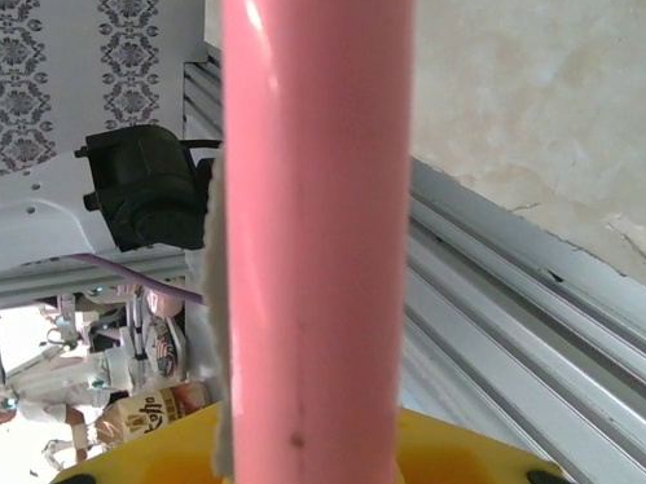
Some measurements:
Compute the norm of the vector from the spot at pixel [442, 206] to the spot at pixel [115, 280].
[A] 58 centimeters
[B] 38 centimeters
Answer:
A
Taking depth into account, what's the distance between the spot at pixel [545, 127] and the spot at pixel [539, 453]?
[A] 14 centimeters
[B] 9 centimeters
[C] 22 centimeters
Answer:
A
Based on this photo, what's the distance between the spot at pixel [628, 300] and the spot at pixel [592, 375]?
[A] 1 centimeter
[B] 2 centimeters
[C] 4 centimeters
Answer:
C
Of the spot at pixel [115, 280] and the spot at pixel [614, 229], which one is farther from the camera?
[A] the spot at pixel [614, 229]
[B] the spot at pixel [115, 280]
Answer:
B
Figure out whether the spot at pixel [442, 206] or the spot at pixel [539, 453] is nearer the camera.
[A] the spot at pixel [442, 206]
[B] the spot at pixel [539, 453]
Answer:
B
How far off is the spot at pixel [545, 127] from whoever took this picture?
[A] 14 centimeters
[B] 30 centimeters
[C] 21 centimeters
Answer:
C
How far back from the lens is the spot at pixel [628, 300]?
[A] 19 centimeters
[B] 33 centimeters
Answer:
A
